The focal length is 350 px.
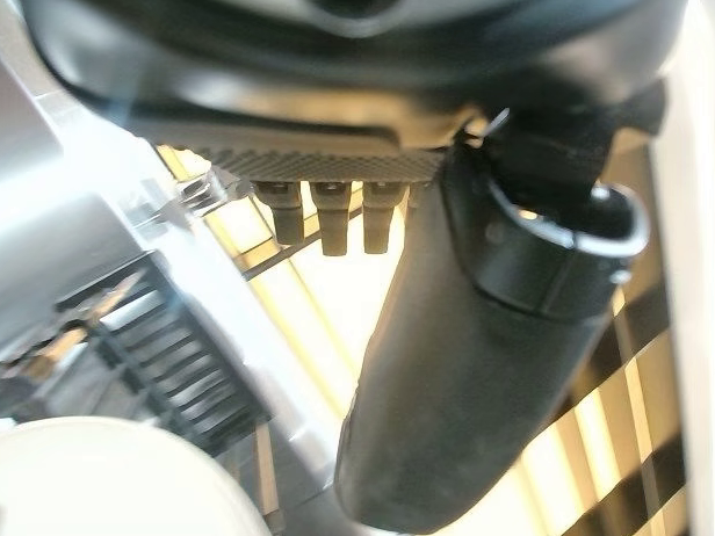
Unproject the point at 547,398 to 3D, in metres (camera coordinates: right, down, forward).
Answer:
(0.034, 0.024, 0.061)

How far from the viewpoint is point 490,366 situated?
0.06m

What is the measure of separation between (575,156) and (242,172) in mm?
67

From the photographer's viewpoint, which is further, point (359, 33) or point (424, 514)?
point (424, 514)

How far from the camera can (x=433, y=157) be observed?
0.07 m

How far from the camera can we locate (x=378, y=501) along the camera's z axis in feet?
0.29

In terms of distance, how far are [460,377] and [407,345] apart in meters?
0.01

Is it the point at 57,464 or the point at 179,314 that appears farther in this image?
the point at 179,314

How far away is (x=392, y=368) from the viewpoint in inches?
2.82

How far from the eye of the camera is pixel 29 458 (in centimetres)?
17.9

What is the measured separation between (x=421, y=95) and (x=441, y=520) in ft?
0.30

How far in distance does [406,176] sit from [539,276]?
42mm

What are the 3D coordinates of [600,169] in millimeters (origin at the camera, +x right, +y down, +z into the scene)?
(36, -14, 51)

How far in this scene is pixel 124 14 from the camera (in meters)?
0.04

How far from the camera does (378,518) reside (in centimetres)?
9.0

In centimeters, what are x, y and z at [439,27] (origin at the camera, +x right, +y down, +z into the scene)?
(1.0, -2.9, 4.3)

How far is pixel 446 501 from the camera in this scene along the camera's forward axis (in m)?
0.08

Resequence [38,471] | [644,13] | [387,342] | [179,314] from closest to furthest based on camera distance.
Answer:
[644,13] < [387,342] < [38,471] < [179,314]

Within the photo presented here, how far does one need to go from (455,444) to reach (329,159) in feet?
0.22

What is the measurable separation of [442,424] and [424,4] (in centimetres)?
6.8

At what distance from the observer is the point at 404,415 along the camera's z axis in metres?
0.07

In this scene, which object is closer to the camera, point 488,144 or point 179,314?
point 488,144

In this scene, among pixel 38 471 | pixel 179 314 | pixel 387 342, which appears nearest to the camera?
pixel 387 342
